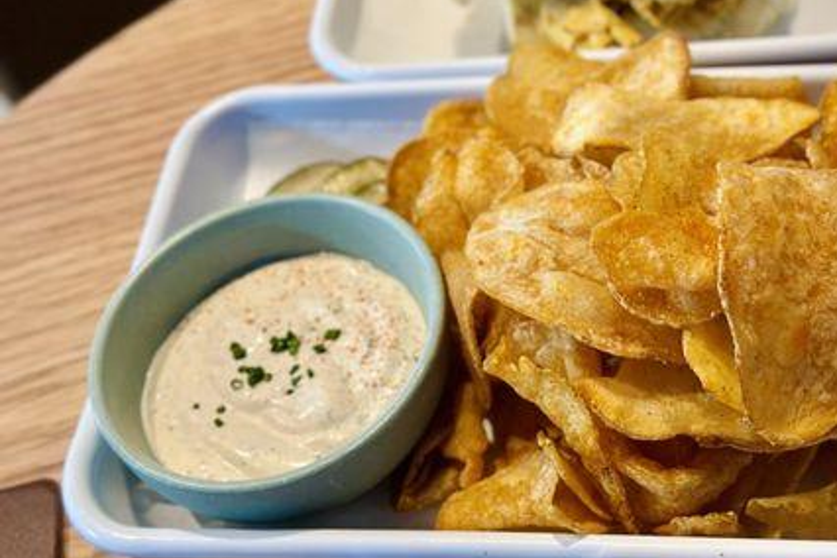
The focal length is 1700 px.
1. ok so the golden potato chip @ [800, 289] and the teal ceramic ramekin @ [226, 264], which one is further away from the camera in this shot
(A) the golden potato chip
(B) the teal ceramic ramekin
(B)
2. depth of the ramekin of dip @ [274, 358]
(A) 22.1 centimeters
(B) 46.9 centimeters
(B)
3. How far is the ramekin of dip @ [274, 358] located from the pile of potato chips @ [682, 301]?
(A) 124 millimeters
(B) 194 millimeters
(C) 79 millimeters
(A)
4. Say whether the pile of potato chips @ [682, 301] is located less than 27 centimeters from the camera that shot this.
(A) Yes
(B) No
(B)
